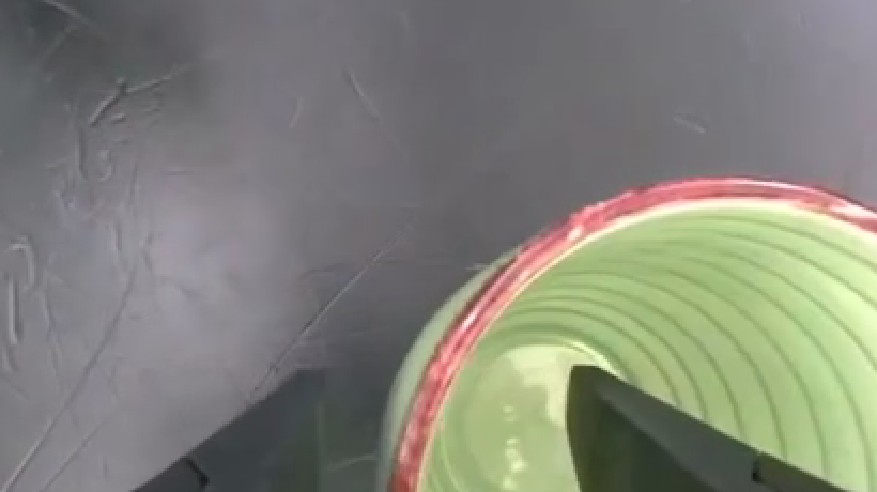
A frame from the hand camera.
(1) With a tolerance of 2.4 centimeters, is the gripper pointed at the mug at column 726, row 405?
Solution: no
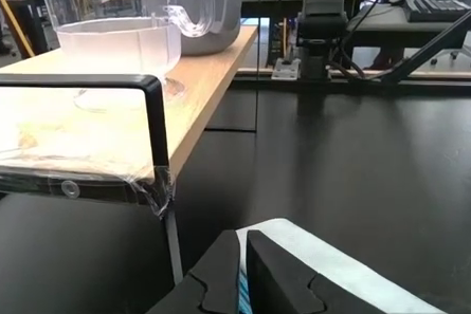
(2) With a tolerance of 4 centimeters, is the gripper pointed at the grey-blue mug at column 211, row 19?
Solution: no
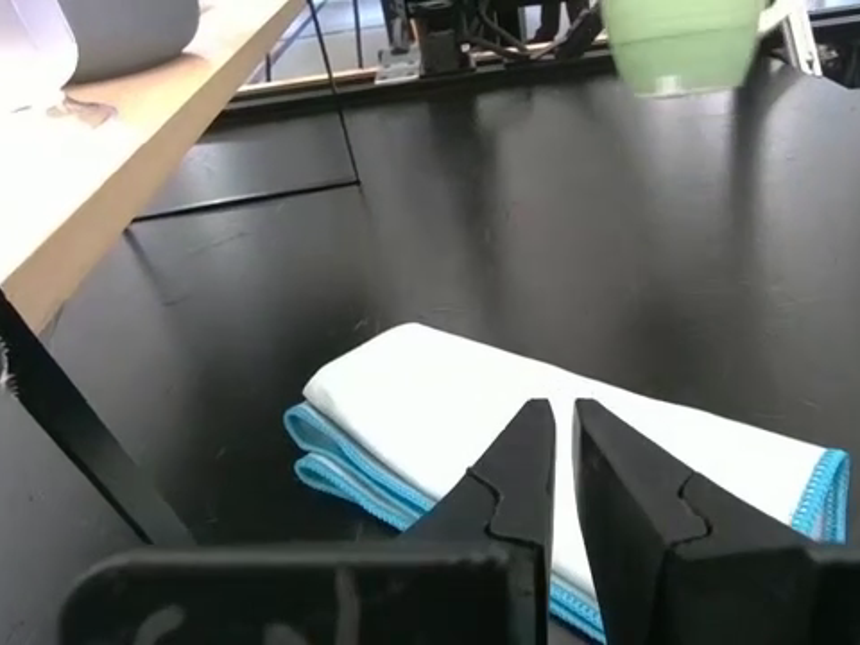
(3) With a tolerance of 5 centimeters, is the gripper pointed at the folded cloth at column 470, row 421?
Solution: no
